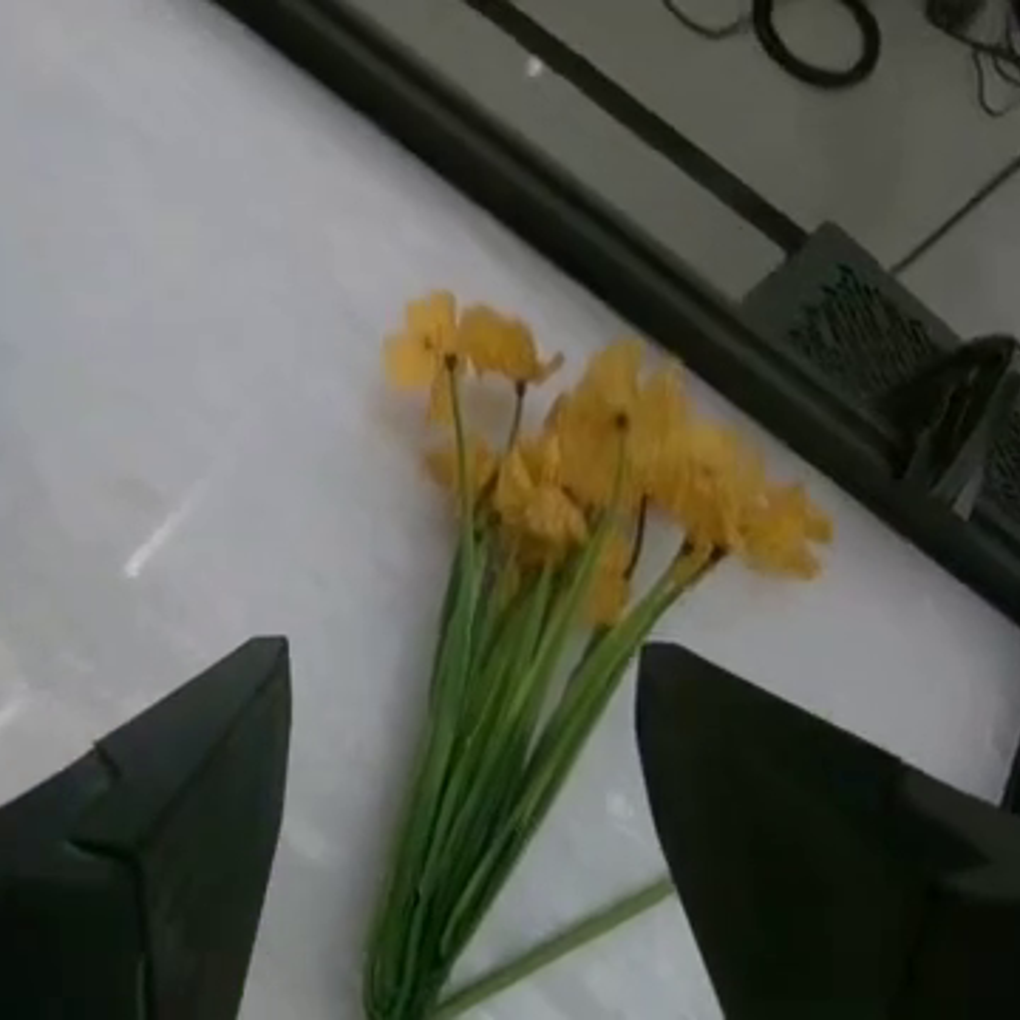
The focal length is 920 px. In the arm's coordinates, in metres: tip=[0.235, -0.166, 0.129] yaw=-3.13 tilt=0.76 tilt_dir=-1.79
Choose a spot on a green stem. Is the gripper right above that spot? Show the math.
Green stem: pixel (570, 939)
Spot straight below the gripper: (312, 780)
Gap right in the picture ≈ 0.068 m
Gap up in the picture ≈ -0.038 m
Picture right, in the arm's axes = (cos(yaw), sin(yaw)) = (cos(-3.13), sin(-3.13)) = (-1.000, -0.012)
Picture up, in the arm's axes = (-sin(yaw), cos(yaw)) = (0.012, -1.000)
Move = gap right × picture right + gap up × picture up = 0.068 × (-1.000, -0.012) + (-0.038) × (0.012, -1.000) = (-0.068, 0.037) m
Target = tip + move = (0.235, -0.166) + (-0.068, 0.037) = (0.167, -0.129) m
Length of the move = √((-0.068)² + 0.037²) = 0.077 m
Lined up (within 0.02 m)? 0.077 ≥ 0.02, so no
